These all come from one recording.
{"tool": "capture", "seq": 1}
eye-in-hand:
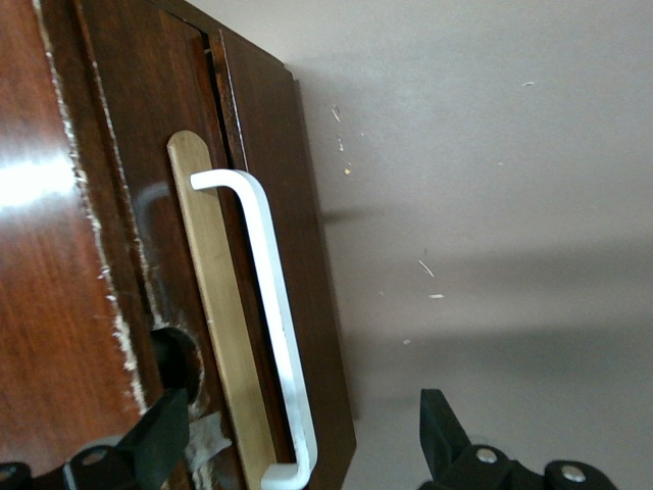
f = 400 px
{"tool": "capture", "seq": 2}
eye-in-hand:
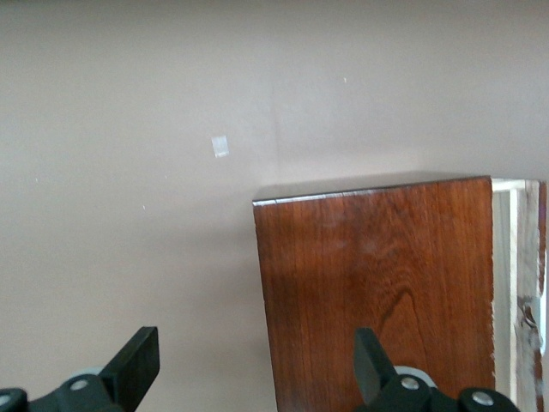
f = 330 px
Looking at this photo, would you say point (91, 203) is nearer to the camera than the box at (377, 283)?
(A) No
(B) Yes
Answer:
(A)
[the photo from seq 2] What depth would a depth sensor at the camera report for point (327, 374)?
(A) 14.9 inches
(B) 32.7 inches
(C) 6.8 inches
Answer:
(A)
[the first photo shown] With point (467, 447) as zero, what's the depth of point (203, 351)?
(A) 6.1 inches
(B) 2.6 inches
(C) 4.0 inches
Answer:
(B)
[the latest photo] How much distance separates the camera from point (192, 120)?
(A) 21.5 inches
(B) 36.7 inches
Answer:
(A)
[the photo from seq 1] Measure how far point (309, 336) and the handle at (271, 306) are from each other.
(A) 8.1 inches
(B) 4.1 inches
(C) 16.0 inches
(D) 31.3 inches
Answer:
(B)
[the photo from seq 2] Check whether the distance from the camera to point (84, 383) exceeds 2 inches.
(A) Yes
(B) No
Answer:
(A)
